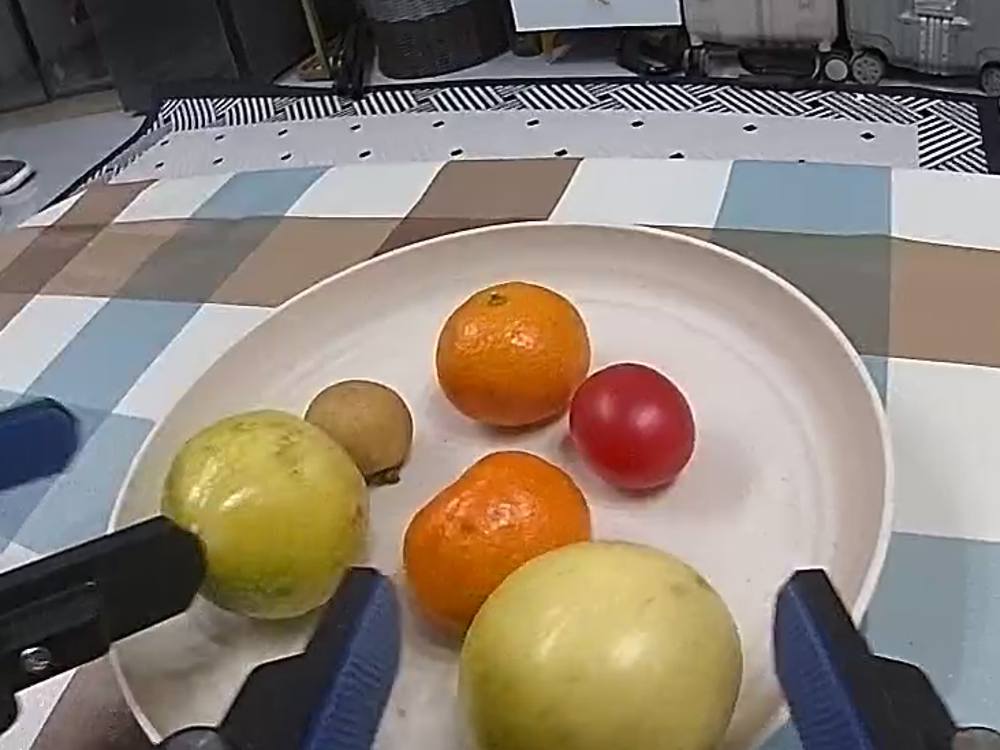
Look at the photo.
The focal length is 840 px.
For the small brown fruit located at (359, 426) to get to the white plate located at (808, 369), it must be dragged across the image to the right.
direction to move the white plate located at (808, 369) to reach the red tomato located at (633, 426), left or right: left
